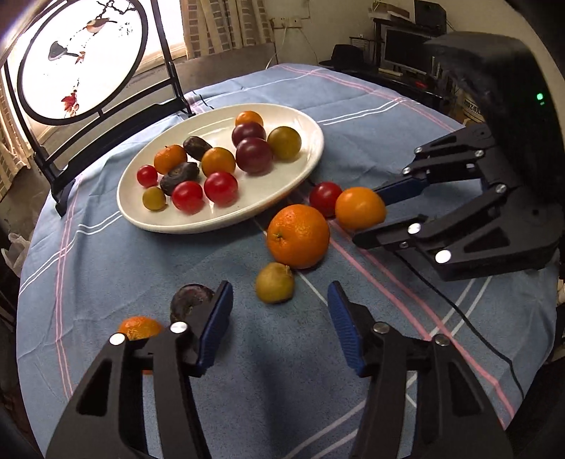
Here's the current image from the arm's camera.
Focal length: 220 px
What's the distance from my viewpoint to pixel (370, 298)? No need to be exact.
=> 137 millimetres
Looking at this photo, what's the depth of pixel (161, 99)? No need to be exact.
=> 815 millimetres
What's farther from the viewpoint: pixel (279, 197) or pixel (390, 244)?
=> pixel (279, 197)
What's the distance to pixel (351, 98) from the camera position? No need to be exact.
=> 369 millimetres
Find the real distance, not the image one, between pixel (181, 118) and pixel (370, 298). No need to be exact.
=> 485 millimetres
